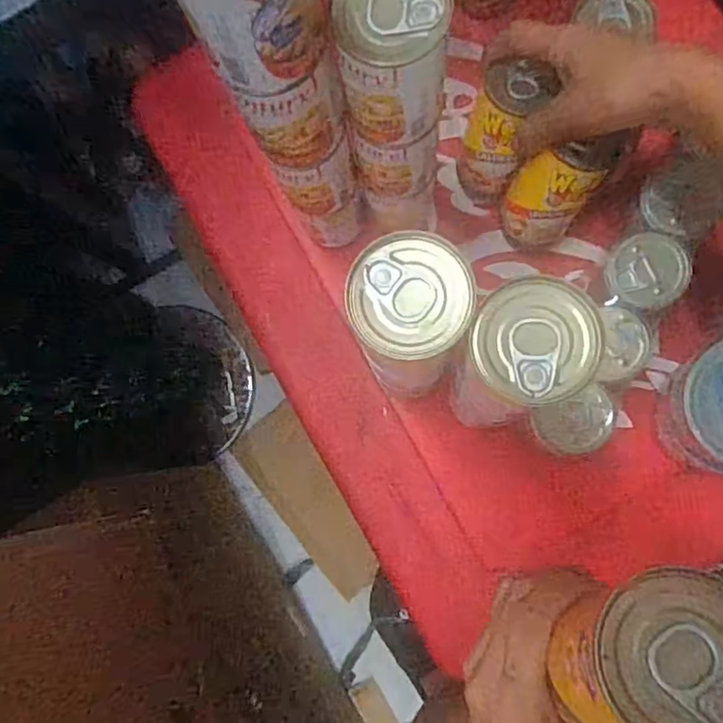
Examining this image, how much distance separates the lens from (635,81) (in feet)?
1.10

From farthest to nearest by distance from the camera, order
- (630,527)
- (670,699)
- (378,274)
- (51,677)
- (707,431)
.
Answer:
(630,527) → (707,431) → (51,677) → (378,274) → (670,699)

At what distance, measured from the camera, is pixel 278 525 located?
989 mm

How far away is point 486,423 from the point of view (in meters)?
0.48

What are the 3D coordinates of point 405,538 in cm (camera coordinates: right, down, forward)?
(3.5, 14.1, 49.2)

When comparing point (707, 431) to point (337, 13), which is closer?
point (337, 13)

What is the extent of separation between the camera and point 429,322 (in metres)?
0.26

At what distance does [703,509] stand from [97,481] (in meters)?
0.54

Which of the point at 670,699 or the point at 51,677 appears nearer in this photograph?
the point at 670,699

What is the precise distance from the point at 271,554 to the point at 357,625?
0.570 ft

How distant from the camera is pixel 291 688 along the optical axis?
2.393ft

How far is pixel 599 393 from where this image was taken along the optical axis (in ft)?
1.32

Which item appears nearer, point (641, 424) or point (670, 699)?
point (670, 699)

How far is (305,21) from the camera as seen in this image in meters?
0.25

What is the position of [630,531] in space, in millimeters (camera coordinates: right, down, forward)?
(200, 128, 466)

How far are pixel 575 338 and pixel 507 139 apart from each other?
23.2cm

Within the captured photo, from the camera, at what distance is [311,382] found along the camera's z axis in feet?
1.65

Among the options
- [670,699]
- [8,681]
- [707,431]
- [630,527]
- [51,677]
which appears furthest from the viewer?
[630,527]

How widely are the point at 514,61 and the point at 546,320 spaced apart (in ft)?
0.84

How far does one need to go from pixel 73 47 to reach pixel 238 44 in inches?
29.11

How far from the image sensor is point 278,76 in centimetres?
26.2

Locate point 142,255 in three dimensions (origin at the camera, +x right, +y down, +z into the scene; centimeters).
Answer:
(-33.7, -16.0, 97.6)

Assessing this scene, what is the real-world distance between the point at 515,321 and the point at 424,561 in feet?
0.94
